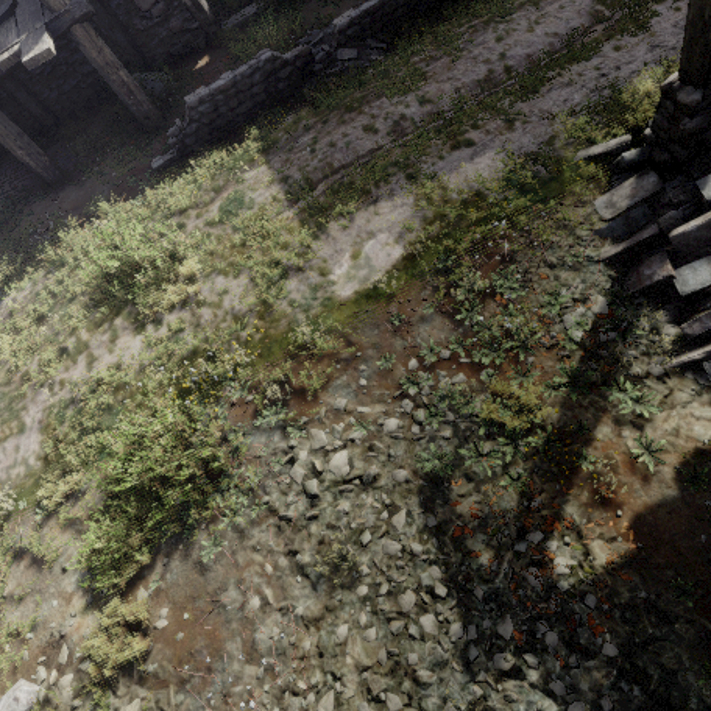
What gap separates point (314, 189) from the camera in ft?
25.7

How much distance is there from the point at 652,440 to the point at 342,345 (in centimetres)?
360

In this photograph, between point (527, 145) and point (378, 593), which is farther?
point (527, 145)

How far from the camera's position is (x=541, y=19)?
7870mm

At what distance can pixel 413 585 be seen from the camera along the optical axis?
4862 millimetres

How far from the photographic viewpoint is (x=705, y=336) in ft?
16.1

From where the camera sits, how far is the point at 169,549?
5.89 m

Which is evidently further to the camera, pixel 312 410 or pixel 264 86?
pixel 264 86

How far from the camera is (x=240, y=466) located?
609cm

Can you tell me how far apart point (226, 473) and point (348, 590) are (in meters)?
2.03

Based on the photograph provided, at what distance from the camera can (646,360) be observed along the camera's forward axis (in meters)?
5.09

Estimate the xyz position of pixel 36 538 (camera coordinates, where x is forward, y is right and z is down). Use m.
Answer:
(6.48, -4.00, 2.30)

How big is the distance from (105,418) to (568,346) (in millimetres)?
6076

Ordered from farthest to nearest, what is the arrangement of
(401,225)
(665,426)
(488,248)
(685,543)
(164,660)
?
1. (401,225)
2. (488,248)
3. (164,660)
4. (665,426)
5. (685,543)

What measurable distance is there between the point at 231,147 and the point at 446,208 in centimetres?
470

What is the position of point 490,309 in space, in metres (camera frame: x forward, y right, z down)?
(5.96, 1.64, -0.56)

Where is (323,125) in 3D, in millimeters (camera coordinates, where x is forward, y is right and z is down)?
(8448, -531, -3918)

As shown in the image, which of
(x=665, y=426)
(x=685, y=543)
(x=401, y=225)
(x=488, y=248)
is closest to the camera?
(x=685, y=543)

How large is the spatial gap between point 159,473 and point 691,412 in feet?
19.3

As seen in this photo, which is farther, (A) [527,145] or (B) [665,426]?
(A) [527,145]

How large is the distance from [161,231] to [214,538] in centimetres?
497

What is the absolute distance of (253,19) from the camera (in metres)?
11.3

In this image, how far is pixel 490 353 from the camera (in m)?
5.65
